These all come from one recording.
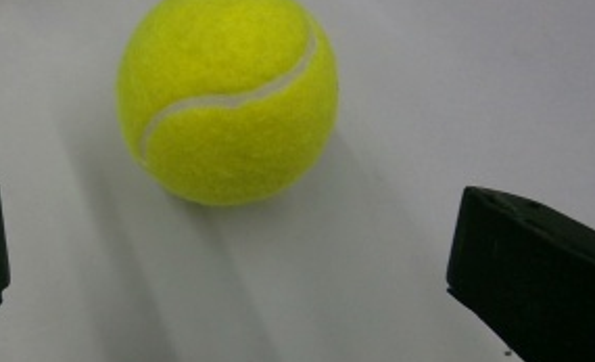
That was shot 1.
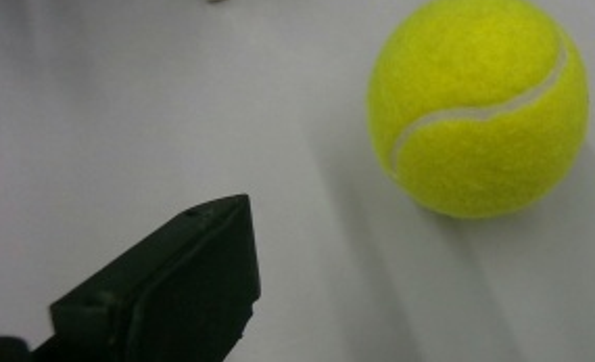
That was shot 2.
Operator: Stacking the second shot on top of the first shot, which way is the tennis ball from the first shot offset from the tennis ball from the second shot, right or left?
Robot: Left
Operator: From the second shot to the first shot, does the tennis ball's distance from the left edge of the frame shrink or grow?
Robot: Shrink
